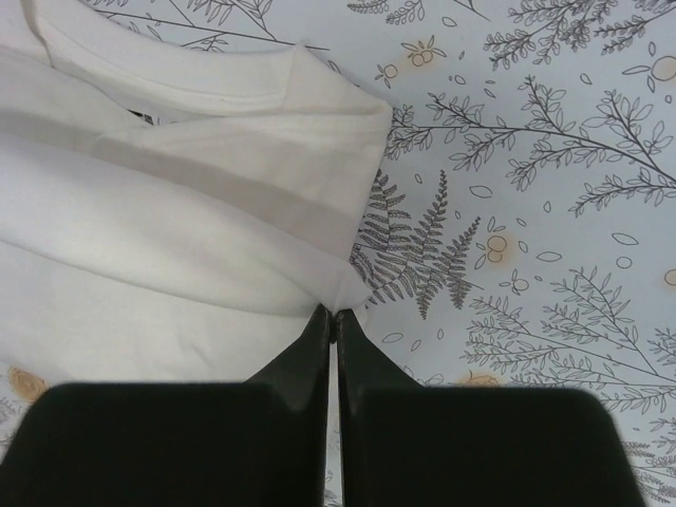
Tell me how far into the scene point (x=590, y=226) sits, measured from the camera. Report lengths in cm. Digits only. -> 18.6
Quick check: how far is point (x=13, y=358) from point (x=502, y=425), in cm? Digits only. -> 30.4
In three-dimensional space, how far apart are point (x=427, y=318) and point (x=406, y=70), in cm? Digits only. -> 12.3
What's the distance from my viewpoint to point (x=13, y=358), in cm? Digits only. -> 24.8
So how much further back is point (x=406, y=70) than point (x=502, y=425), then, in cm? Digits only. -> 15.2
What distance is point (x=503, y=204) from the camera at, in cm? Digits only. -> 19.3
